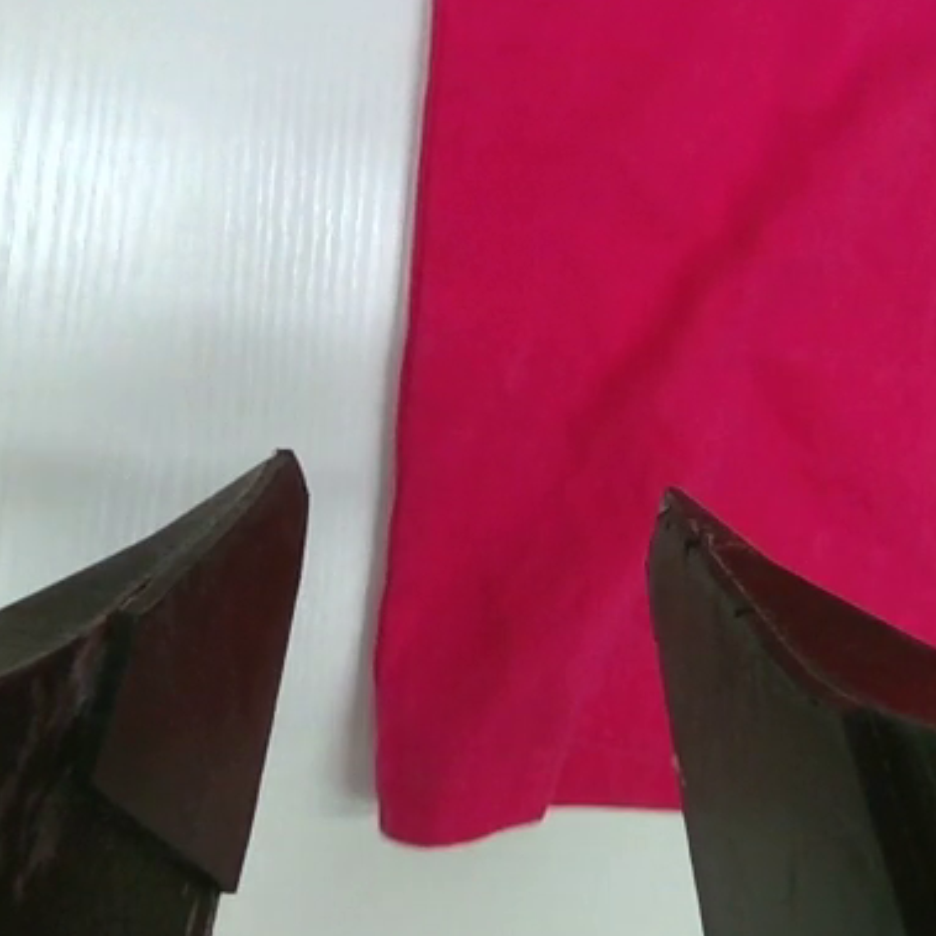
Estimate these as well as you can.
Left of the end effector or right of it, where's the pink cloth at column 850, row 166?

right

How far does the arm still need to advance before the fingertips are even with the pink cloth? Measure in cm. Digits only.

15.2

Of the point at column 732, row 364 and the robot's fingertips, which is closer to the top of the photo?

the point at column 732, row 364

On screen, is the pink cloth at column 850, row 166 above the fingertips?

yes

